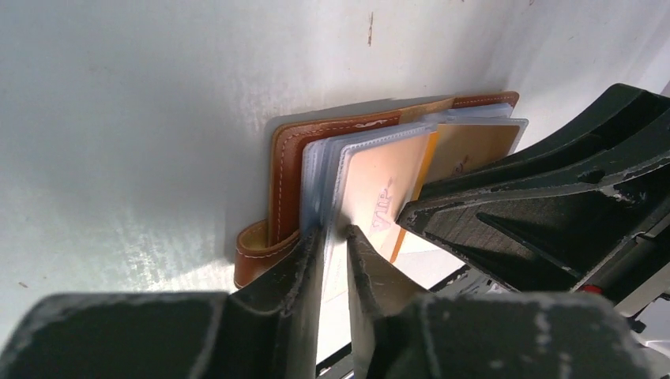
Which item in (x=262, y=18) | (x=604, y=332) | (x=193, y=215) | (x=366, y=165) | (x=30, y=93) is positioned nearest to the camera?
(x=604, y=332)

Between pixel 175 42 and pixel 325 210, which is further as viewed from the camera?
pixel 325 210

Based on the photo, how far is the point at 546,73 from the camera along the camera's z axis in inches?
8.74

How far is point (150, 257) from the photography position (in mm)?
111

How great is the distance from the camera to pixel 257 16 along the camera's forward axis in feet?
0.29

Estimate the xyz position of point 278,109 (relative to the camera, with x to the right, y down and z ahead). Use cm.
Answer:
(-1.9, -2.6, 11.0)

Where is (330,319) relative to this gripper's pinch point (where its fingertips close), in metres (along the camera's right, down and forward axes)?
(-0.002, 0.068, 0.077)

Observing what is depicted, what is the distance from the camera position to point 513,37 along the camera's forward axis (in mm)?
174

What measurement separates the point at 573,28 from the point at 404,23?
158mm

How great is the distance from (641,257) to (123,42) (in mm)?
201

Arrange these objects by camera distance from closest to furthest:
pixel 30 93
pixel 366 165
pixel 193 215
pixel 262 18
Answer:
1. pixel 30 93
2. pixel 262 18
3. pixel 193 215
4. pixel 366 165

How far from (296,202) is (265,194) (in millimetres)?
13

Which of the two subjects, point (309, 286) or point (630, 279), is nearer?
point (309, 286)

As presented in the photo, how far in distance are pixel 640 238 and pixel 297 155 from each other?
0.476ft

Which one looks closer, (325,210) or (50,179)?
(50,179)

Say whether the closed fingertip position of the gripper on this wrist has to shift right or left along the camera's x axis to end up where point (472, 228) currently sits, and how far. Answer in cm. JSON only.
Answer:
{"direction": "right", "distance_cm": 6.7}

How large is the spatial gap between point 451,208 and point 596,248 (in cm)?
6.4

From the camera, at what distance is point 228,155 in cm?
10.8

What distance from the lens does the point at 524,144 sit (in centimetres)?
26.9

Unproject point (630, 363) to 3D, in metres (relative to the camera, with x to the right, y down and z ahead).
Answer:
(0.026, 0.015, 0.030)

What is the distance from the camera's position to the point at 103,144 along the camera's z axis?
3.30 inches

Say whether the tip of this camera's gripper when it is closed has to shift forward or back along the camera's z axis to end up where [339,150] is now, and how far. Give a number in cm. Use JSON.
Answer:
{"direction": "back", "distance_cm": 2.7}

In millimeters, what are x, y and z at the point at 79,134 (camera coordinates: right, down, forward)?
(-61, -13, 79)

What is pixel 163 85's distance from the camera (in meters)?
0.09

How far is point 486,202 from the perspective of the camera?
0.16m

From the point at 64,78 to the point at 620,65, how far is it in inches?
16.34

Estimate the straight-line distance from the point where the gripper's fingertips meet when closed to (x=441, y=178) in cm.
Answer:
6.9
